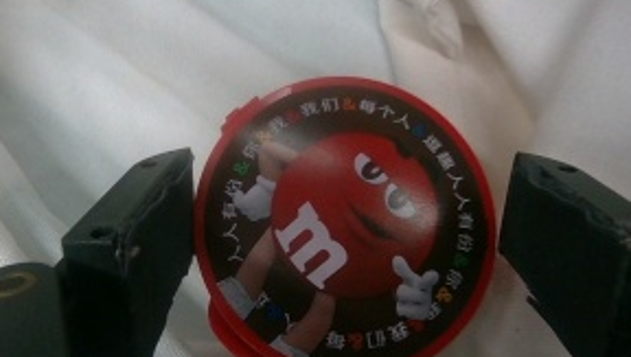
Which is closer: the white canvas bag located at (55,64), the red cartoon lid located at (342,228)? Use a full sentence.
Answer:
Of the white canvas bag located at (55,64) and the red cartoon lid located at (342,228), the camera is closer to the red cartoon lid.
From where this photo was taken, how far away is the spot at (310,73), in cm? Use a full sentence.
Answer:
The distance between the lens and the spot at (310,73) is 18.5 cm.
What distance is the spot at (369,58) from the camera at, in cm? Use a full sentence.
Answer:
Looking through the camera, the spot at (369,58) is about 18.7 cm away.
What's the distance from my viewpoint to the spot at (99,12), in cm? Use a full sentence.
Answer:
The depth of the spot at (99,12) is 18.1 cm.
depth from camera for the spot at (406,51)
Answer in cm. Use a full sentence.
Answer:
Looking through the camera, the spot at (406,51) is about 18.2 cm away.
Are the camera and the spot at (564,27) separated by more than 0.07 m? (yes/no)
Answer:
yes
